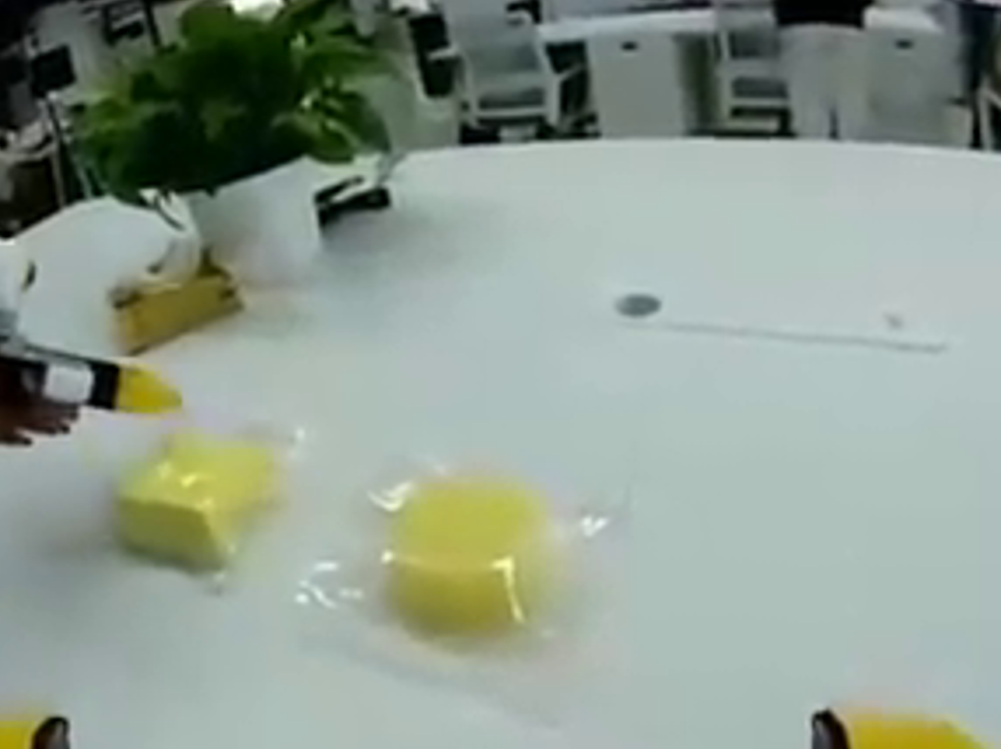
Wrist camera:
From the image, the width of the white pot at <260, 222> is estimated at 12.8 centimetres.
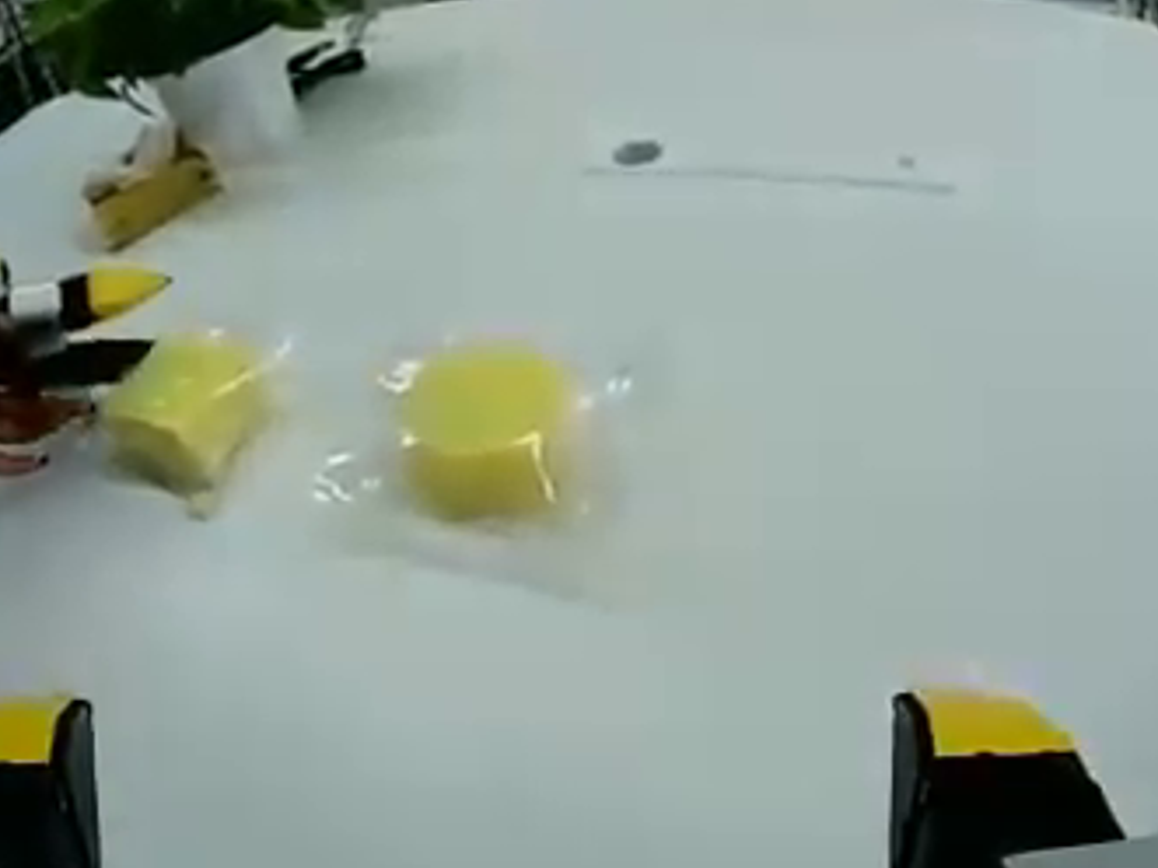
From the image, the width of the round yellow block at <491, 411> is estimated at 7.5 centimetres.
